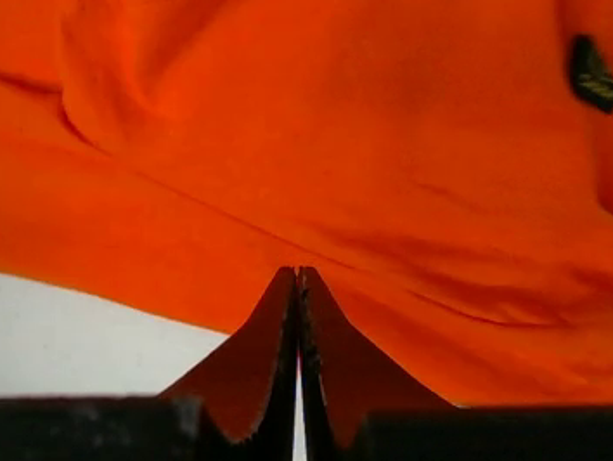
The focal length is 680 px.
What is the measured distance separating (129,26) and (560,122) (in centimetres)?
14.4

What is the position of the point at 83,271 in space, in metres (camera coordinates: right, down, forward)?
(-0.097, 0.017, 0.299)

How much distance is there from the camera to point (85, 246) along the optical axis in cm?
29.2

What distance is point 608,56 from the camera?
0.18 m

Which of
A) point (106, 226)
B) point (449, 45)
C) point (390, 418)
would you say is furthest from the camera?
point (106, 226)

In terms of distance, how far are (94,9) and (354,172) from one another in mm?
107

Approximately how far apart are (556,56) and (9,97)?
0.671 feet

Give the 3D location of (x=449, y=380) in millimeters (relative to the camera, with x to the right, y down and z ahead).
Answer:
(51, 53, 248)

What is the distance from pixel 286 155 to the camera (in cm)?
23.2

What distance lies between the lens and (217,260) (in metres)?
0.27

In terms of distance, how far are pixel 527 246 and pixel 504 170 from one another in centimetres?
2.6

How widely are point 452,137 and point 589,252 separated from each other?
0.177 feet

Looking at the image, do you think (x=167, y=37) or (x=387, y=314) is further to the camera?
(x=387, y=314)

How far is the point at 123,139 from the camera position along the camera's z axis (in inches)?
10.06

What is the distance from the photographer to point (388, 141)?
215 mm

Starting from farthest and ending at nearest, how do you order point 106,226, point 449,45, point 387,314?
point 106,226
point 387,314
point 449,45

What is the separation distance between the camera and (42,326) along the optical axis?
1.092 ft

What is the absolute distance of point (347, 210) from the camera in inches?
9.16

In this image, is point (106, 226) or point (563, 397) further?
point (106, 226)

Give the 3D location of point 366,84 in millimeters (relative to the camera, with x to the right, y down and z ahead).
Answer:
(18, -46, 209)

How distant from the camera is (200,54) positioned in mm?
226

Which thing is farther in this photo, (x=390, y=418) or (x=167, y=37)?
(x=167, y=37)

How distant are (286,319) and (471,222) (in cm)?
11.9
